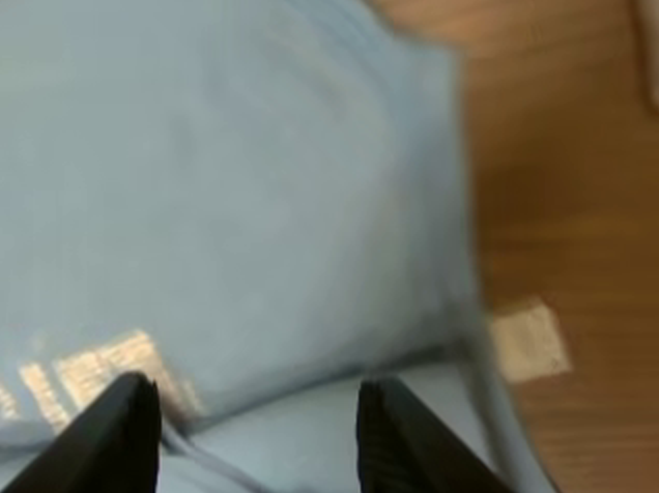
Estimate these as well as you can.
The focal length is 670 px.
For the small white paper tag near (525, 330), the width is 1.0 in.
